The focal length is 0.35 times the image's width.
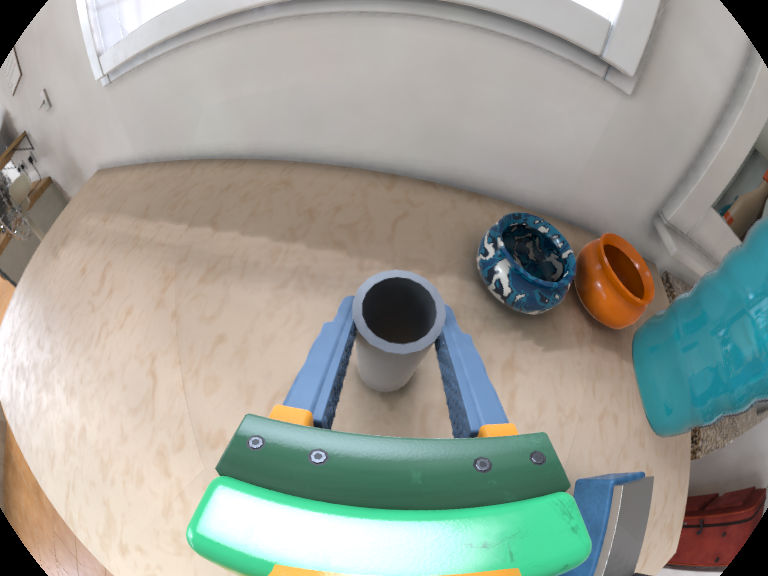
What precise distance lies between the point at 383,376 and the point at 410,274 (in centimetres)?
7.1

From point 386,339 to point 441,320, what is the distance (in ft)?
0.34

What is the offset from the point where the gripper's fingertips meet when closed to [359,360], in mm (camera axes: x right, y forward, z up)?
(-25, 13, -35)

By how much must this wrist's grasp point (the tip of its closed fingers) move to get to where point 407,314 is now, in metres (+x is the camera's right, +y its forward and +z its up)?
(0.008, 0.015, -0.003)

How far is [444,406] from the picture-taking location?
215mm

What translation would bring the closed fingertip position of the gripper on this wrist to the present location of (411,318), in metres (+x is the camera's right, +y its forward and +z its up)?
(0.011, 0.016, -0.006)

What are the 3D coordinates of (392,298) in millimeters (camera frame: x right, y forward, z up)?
(5, 170, -7)

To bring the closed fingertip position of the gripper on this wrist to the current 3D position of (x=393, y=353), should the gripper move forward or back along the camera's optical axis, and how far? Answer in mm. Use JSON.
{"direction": "back", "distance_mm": 41}

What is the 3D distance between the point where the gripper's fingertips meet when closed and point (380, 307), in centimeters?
1.4

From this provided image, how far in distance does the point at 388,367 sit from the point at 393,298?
4.5cm

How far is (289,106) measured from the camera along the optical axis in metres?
0.31

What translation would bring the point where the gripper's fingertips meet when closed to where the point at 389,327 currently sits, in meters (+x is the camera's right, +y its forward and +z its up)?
(-0.004, 0.042, -0.016)

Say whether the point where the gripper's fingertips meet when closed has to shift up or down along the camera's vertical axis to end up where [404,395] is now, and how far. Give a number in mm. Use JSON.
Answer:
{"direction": "down", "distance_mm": 78}

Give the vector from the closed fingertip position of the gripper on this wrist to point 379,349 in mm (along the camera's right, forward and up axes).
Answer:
(-10, -40, -15)

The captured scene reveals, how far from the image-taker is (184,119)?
1.074ft

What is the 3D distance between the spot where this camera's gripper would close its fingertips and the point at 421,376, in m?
0.09

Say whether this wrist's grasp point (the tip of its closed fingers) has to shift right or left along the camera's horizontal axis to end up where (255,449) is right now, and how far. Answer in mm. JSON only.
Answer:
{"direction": "left", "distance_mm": 37}

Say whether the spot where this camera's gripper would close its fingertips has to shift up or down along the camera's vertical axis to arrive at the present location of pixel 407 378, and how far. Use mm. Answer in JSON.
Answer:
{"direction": "down", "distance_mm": 53}

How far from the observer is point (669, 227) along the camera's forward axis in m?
0.26

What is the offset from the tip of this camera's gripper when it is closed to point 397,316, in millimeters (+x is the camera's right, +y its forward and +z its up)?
(2, 24, -5)
